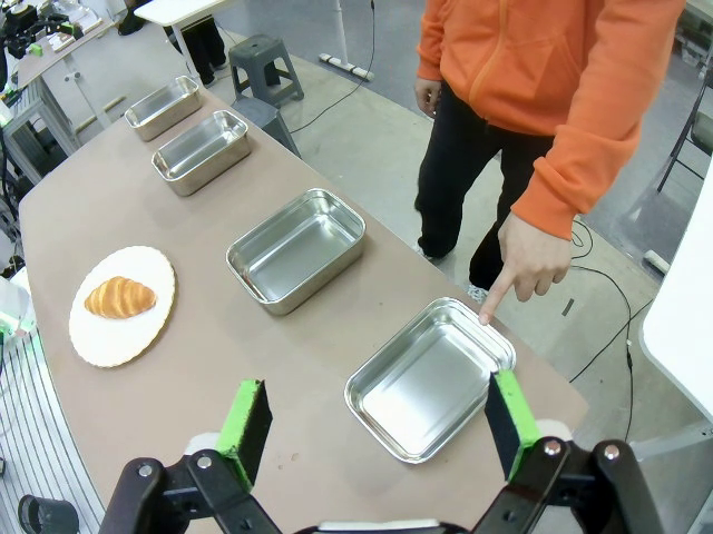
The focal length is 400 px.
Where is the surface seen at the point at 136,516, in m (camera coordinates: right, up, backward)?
(-0.053, -0.059, -0.074)

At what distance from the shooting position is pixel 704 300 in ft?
1.540

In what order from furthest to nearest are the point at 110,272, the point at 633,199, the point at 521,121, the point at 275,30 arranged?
the point at 275,30
the point at 633,199
the point at 521,121
the point at 110,272

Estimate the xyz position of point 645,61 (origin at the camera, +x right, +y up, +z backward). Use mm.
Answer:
(337, 249, -335)

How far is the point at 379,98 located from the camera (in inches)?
87.33

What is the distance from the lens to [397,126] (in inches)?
81.34

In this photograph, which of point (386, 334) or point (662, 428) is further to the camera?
point (662, 428)

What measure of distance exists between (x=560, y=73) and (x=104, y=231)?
89.9cm

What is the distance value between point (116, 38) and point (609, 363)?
524.4 centimetres

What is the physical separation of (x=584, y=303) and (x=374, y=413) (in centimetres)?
127.9

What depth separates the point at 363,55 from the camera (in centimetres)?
244.3

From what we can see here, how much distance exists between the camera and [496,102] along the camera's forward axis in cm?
67.8

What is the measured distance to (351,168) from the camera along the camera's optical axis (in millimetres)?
1940

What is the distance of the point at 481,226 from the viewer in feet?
5.426

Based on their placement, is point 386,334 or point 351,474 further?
point 386,334

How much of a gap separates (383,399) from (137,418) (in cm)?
34.9

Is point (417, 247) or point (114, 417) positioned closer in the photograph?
point (114, 417)

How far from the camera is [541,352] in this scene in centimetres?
132.9

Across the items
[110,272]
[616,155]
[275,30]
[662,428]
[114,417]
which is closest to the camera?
[616,155]

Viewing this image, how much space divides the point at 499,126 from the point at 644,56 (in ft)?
1.386

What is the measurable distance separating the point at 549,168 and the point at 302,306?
14.50 inches

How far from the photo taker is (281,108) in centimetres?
229.3

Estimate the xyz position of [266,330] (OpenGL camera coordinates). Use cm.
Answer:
(-12.4, -7.7, -54.0)
